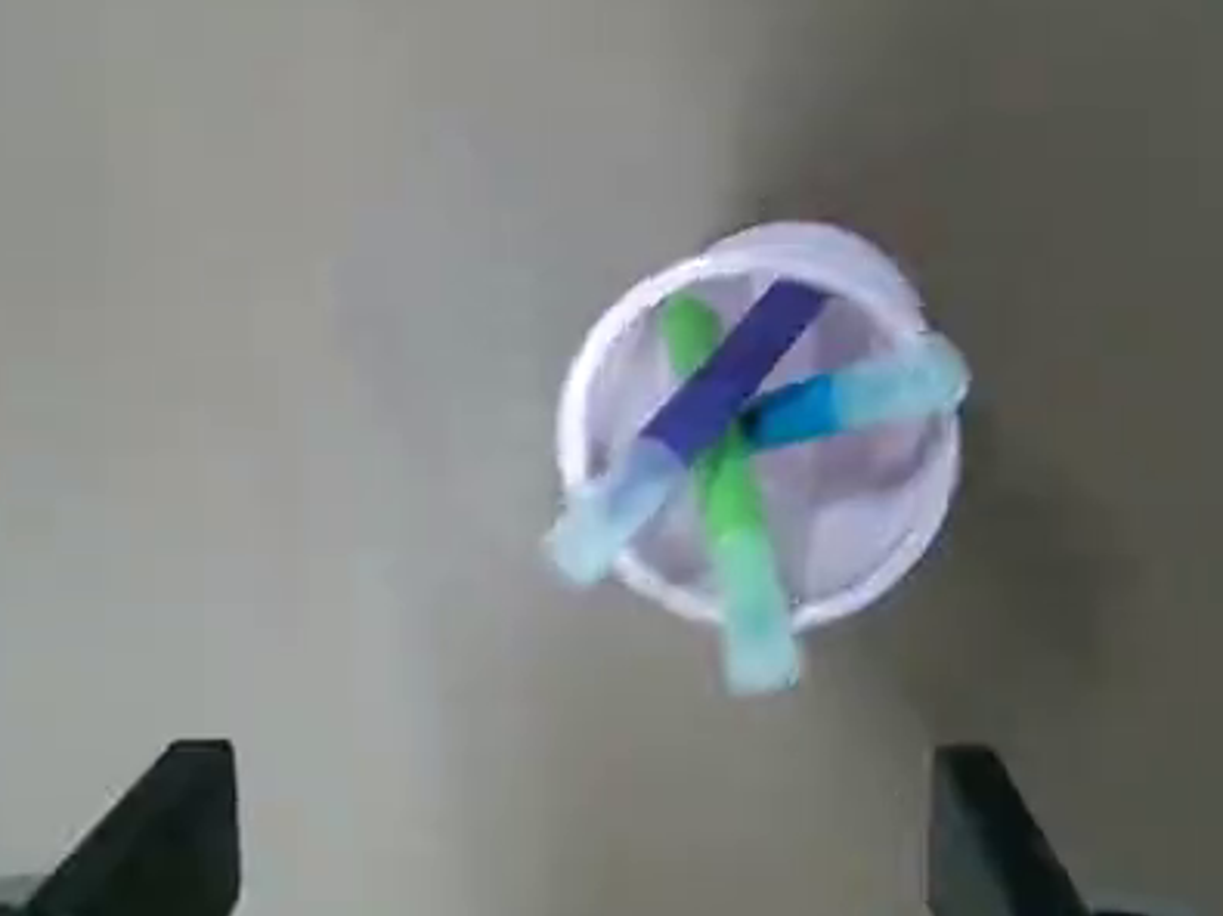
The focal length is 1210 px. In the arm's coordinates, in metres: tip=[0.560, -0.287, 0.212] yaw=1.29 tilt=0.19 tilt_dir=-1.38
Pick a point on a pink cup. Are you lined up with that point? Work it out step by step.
Pink cup: at (608, 357)
Where the gripper would land: (733, 453)
Error right in the image ~ -0.027 m
Error up in the image ~ 0.026 m
Image right, in the arm's axes = (cos(yaw), sin(yaw)) = (cos(1.29), sin(1.29)) = (0.277, 0.961)
Image up, in the arm's axes = (-sin(yaw), cos(yaw)) = (-0.961, 0.277)
Move = error right * image right + error up * image up = -0.027 * (0.277, 0.961) + 0.026 * (-0.961, 0.277) = (-0.032, -0.019) m
Goal = tip + move = (0.560, -0.287) + (-0.032, -0.019) = (0.528, -0.306) m
Length of the move = sqrt((-0.032)**2 + (-0.019)**2) = 0.037 m
Lined up (within 0.02 m)? 0.037 >= 0.02, so no
